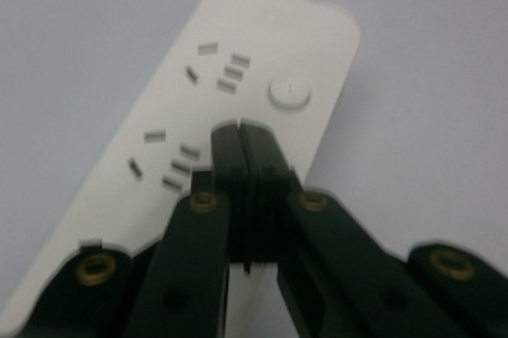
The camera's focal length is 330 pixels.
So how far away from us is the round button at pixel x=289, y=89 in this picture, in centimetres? 11.7 centimetres
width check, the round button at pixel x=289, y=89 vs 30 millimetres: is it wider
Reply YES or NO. NO
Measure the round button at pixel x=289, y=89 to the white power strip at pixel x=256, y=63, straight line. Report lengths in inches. 0.7 inches
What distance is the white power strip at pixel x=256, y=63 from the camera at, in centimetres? 12.5 centimetres
